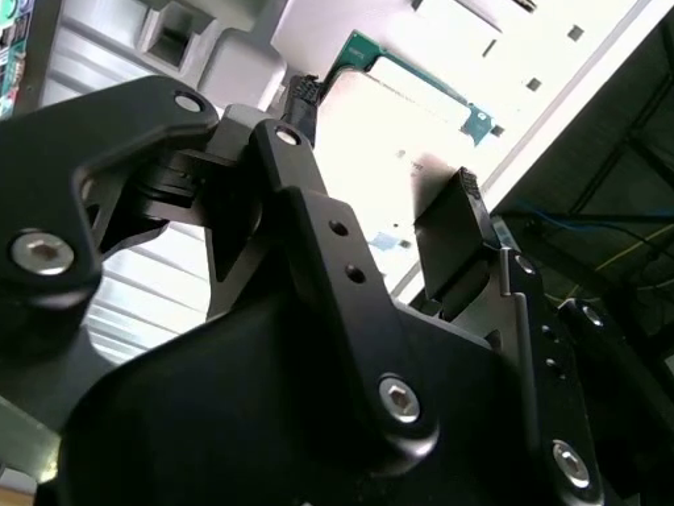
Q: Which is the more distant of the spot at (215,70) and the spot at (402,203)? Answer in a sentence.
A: The farther one is the spot at (215,70).
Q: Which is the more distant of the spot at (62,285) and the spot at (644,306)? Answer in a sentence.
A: The farther one is the spot at (644,306).
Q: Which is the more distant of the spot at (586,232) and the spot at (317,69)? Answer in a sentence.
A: The farther one is the spot at (586,232).
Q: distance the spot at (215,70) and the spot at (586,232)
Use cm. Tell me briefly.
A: Close to 138.5cm.
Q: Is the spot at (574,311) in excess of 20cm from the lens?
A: no
